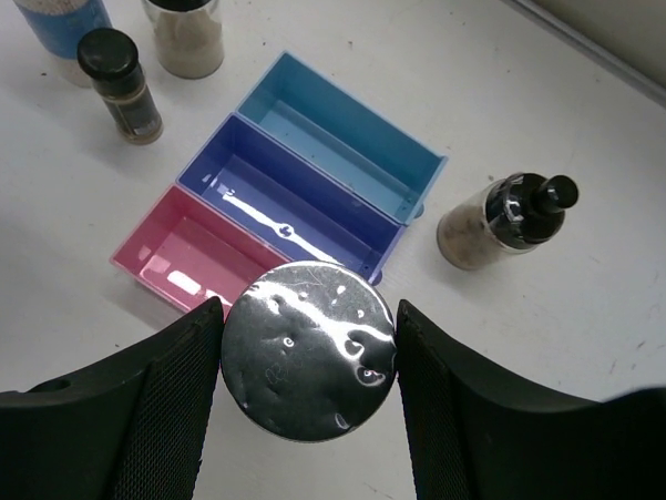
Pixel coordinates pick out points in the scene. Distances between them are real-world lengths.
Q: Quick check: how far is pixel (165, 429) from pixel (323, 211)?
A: It's about 32 cm.
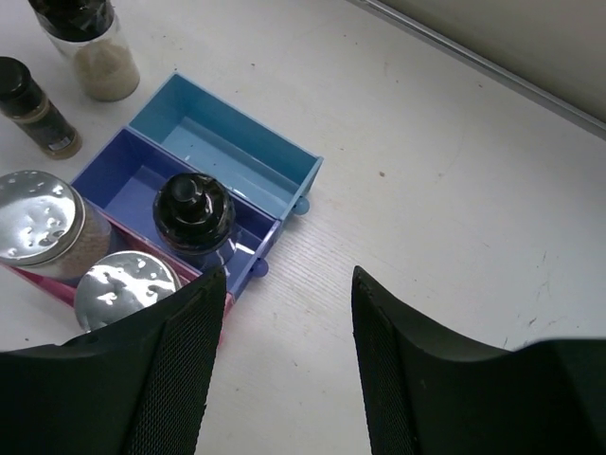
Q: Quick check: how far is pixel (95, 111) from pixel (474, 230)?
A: It's about 45 cm.
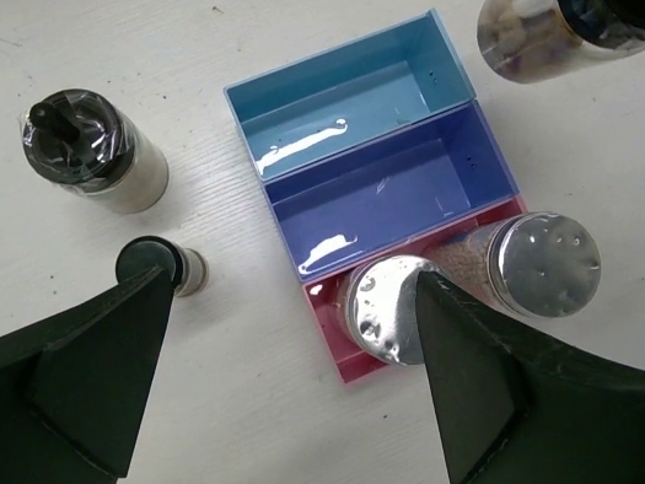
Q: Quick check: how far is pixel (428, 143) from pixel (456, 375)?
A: It's about 33 cm.
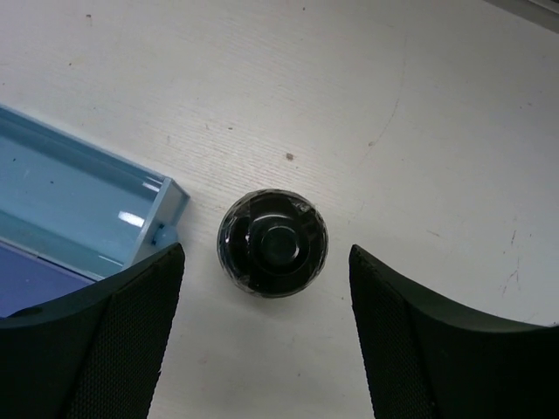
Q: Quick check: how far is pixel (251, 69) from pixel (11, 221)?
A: It's about 23 cm.
